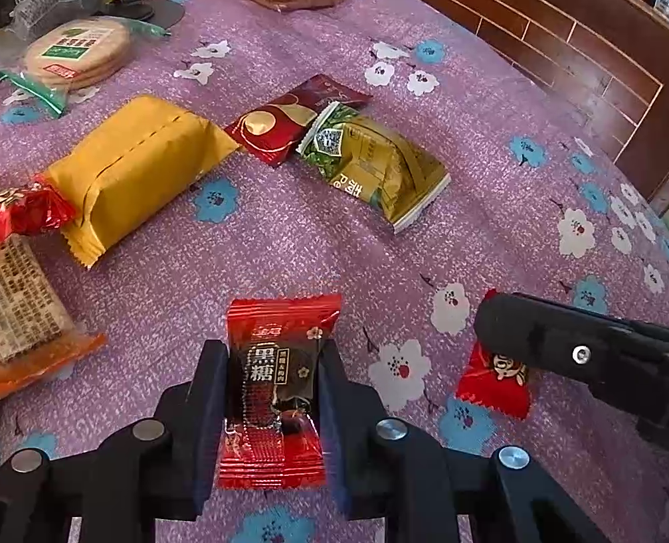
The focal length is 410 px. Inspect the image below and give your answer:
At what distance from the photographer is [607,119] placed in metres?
0.62

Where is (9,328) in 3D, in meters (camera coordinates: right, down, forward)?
(-0.101, 0.020, 0.099)

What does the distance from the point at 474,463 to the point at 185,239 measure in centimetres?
13.0

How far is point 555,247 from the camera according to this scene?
0.18 metres

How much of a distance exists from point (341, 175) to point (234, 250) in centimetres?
6.0

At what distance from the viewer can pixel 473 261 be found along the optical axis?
6.58 inches

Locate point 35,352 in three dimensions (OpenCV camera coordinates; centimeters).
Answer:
(-9.1, 2.7, 10.1)

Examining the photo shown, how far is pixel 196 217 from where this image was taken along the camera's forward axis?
160 mm

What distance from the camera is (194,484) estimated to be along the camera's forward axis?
0.209 ft

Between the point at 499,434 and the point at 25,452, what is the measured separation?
0.14m

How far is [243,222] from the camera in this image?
163mm

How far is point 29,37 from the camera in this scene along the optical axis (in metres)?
0.20

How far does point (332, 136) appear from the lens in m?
0.17

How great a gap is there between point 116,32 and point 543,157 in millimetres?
276

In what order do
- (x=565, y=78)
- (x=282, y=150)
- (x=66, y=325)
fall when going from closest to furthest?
(x=66, y=325)
(x=282, y=150)
(x=565, y=78)

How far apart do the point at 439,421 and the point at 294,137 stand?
0.440 feet

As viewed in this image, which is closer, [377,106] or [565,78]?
[377,106]

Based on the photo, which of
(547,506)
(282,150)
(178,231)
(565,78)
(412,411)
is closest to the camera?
(547,506)

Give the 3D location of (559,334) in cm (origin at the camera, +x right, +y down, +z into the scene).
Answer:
(6.2, 1.8, 10.0)

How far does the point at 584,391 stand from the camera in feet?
0.45

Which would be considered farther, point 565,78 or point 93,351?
point 565,78

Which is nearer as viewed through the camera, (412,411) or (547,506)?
(547,506)

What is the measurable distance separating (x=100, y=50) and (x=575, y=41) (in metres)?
0.77
